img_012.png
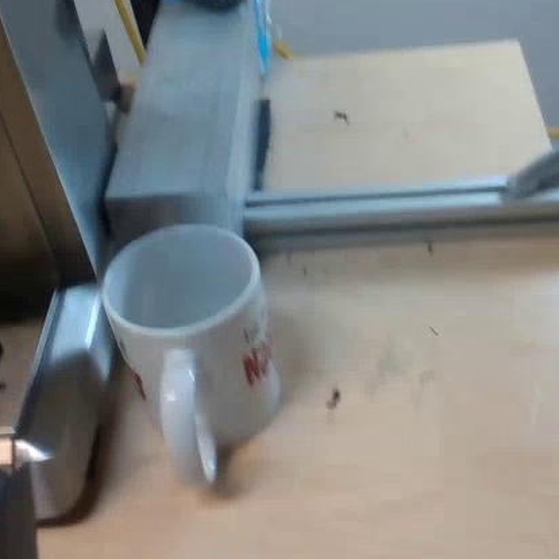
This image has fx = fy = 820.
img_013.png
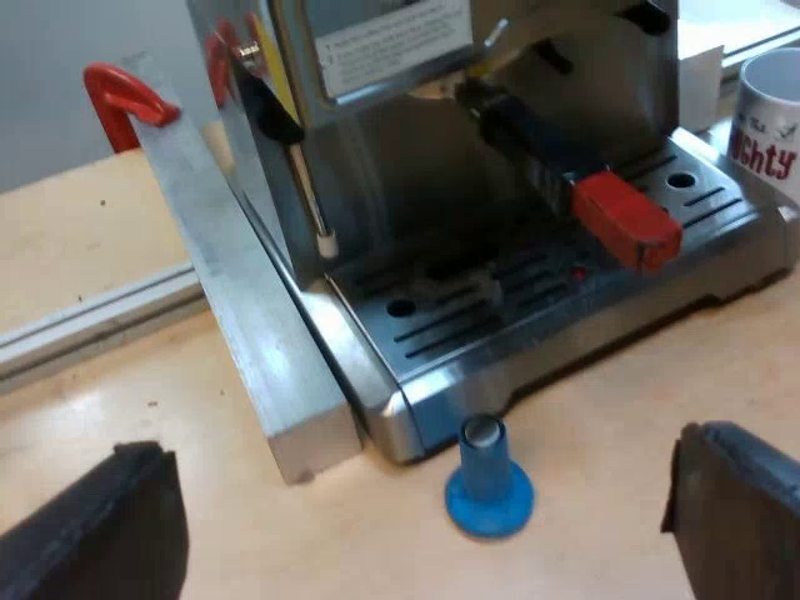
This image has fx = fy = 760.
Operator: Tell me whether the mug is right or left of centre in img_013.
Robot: right
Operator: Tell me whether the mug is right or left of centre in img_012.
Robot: left
